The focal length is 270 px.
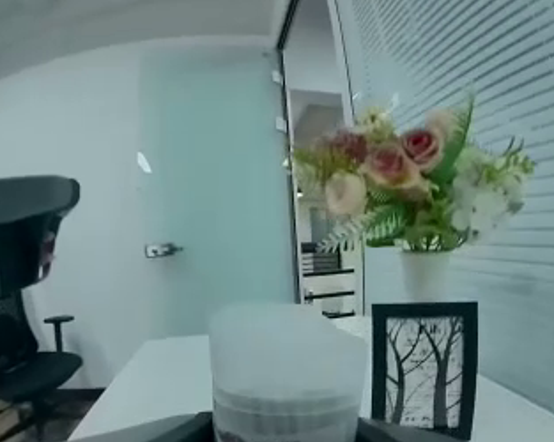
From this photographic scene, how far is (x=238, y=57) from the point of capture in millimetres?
1761

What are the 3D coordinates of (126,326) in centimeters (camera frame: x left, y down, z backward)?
(97.6, 64.0, -148.2)

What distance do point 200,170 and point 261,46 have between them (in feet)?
3.298

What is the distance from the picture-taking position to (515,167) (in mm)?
203

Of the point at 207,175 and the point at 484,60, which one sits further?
the point at 207,175

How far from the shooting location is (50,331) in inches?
54.08

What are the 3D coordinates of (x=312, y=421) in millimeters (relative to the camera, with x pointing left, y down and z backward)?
(-9, 51, -56)

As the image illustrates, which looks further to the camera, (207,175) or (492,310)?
(207,175)

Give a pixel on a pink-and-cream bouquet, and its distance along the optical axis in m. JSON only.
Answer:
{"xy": [409, 184], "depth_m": 0.196}

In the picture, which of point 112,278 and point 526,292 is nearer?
point 526,292

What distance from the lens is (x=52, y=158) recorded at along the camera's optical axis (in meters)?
1.496

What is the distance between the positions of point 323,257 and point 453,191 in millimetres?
1966

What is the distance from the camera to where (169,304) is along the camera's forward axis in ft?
5.032

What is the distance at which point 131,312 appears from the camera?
1.496 metres

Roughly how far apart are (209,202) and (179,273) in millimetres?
473

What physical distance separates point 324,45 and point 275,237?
5.104 feet

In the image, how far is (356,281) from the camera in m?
0.771

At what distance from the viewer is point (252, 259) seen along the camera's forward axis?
1.645 meters
